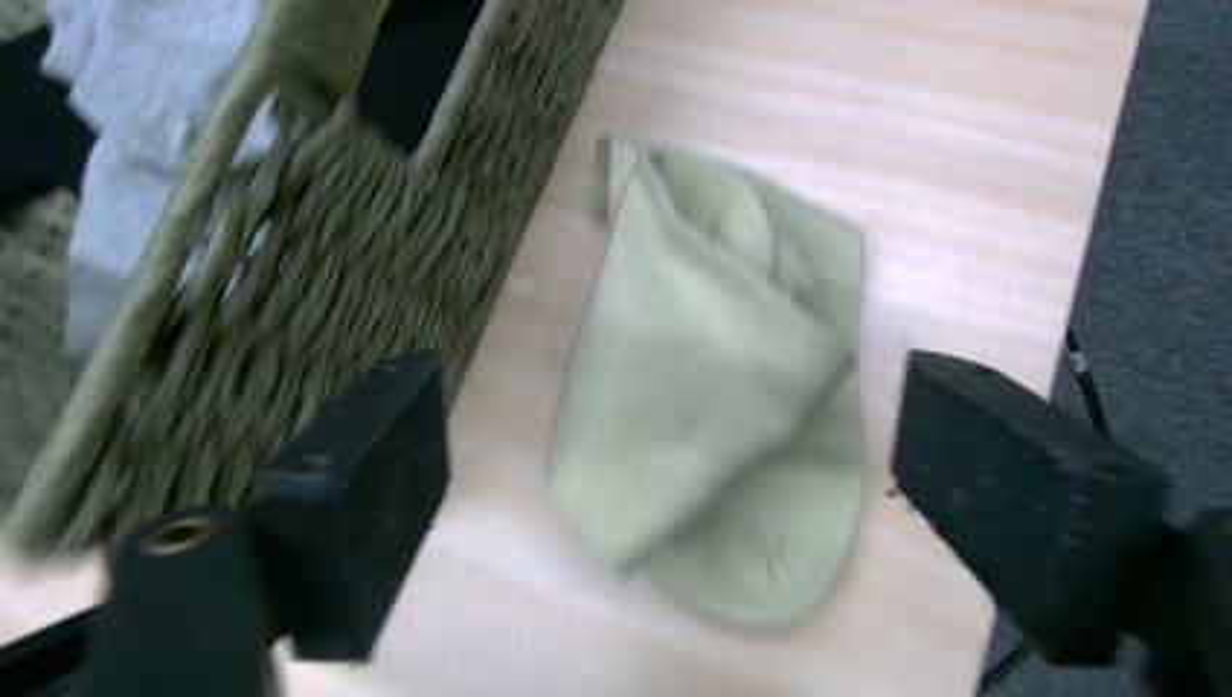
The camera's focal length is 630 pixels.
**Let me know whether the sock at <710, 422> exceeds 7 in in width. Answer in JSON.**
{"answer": false}

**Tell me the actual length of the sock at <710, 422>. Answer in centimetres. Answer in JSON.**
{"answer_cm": 13.4}

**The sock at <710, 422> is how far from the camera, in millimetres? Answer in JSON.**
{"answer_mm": 154}

